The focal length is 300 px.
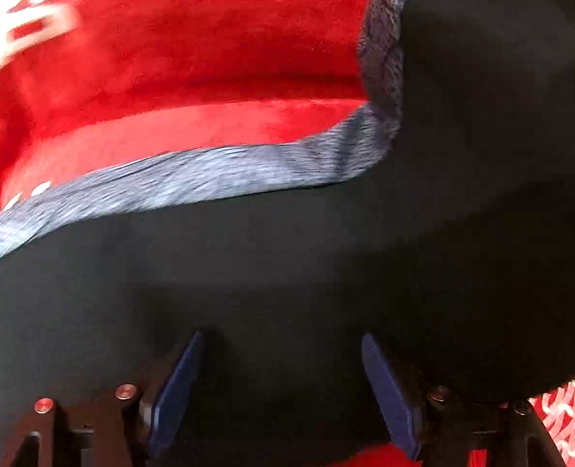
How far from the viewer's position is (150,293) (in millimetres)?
124

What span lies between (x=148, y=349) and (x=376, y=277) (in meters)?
0.107

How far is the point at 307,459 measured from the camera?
4.05 inches

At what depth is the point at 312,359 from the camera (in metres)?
0.119

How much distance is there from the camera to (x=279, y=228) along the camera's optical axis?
0.469 feet

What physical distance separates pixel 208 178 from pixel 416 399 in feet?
0.411

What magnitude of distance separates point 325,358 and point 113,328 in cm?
9.8

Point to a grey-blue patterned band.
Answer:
[162, 182]

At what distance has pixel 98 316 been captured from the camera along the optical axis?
0.386 feet

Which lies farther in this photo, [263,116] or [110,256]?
[263,116]

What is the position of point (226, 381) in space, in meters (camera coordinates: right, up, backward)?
(-0.025, -0.061, -0.110)

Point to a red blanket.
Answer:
[181, 47]

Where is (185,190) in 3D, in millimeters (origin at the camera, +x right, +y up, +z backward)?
(-49, 21, -137)

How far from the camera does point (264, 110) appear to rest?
0.664 ft

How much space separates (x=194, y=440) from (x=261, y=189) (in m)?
0.119

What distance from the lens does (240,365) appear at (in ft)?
0.378

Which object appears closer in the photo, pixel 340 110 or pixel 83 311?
pixel 83 311

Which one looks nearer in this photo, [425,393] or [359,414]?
[425,393]

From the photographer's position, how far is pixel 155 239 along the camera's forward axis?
0.133m
